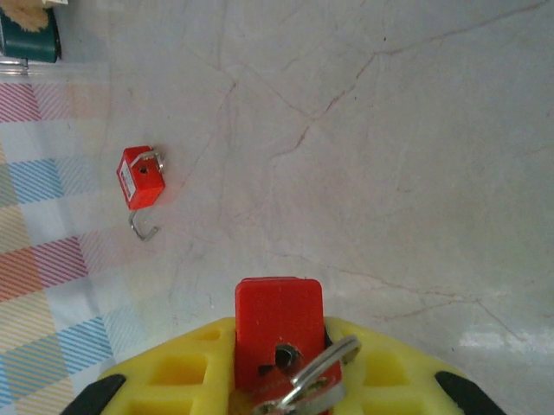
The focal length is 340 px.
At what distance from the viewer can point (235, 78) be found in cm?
17.4

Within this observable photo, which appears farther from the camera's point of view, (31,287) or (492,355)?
(31,287)

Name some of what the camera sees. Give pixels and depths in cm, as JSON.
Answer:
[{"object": "small red padlock", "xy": [278, 318], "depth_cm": 7.3}]

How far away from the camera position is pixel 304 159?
0.490 feet

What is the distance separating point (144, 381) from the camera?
6.1 cm

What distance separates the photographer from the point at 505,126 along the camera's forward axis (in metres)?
0.090

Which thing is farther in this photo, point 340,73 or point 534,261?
point 340,73

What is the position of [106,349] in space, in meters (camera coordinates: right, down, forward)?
(-0.340, 0.289, 0.690)

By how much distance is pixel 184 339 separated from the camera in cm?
7.7

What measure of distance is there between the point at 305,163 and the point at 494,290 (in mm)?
84

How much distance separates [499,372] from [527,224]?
0.161 ft

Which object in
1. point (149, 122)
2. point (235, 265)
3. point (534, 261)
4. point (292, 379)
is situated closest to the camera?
point (292, 379)

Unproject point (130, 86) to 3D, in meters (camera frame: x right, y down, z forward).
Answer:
(-0.119, -0.102, 0.283)

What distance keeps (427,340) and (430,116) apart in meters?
0.079

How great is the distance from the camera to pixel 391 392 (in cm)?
5.7

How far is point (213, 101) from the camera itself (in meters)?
0.193

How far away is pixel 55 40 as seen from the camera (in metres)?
0.425

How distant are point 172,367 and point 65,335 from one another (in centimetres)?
73.4
